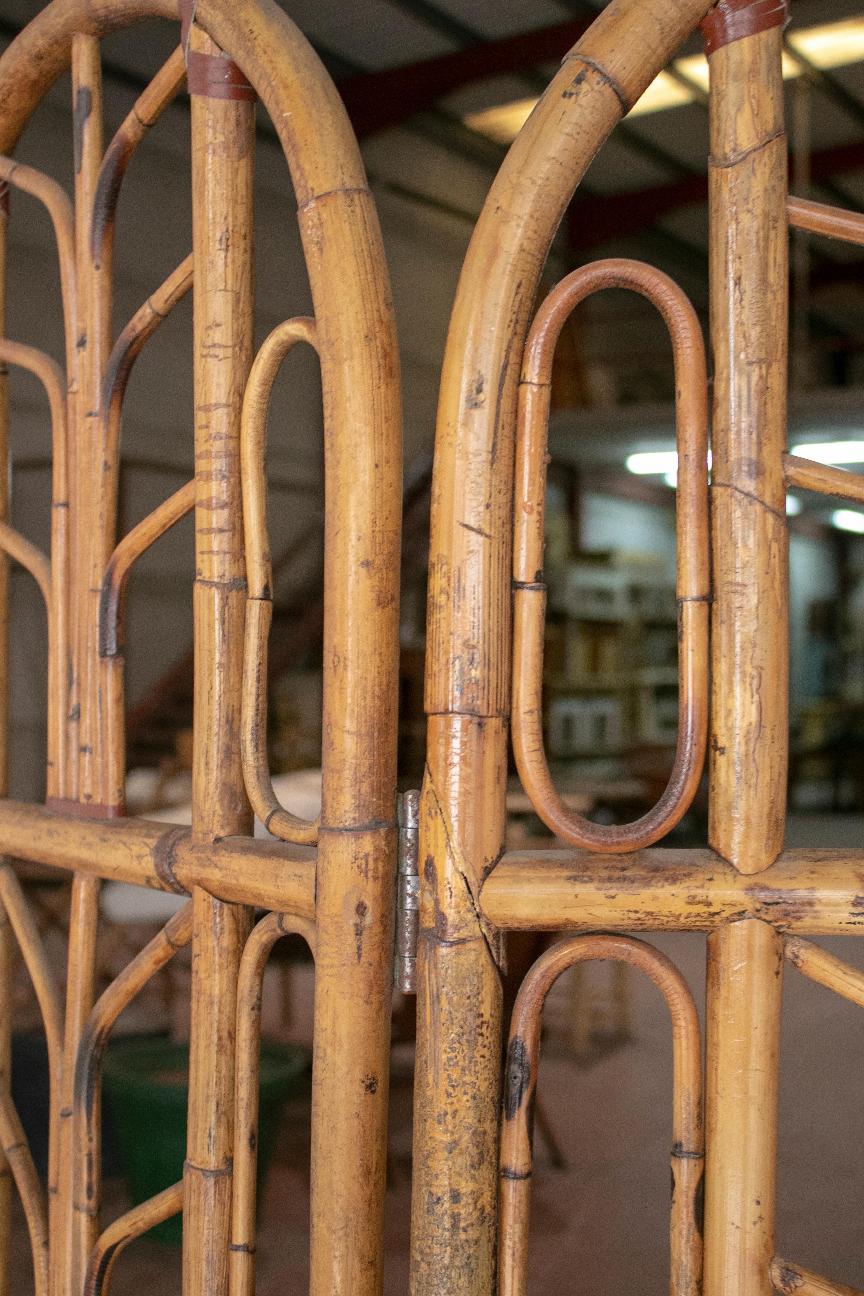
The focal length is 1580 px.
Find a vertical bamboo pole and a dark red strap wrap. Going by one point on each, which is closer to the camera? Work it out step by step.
Vertical bamboo pole: pixel (748, 454), depth ≈ 69.8 cm
Dark red strap wrap: pixel (84, 809), depth ≈ 86.6 cm
Compare the depths: 69.8 < 86.6
Answer: vertical bamboo pole
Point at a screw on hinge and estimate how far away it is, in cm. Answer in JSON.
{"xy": [408, 896], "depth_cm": 74.4}
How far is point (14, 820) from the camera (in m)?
0.896
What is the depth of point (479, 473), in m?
0.717
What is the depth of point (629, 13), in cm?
70.5
